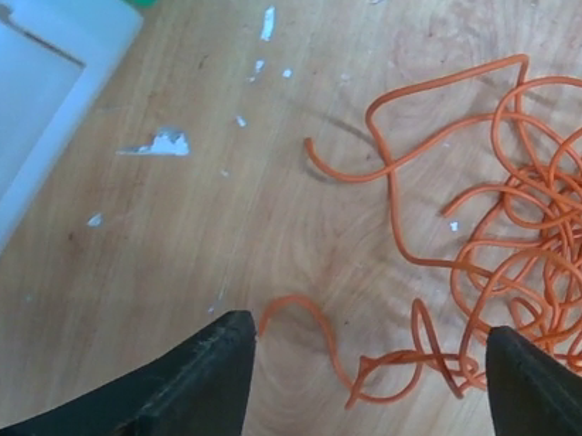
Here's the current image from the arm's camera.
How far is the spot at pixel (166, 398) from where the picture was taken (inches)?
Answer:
3.7
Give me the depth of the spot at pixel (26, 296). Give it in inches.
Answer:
6.9
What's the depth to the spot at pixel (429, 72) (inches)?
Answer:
6.8
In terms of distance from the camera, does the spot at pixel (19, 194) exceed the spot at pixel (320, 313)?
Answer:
no
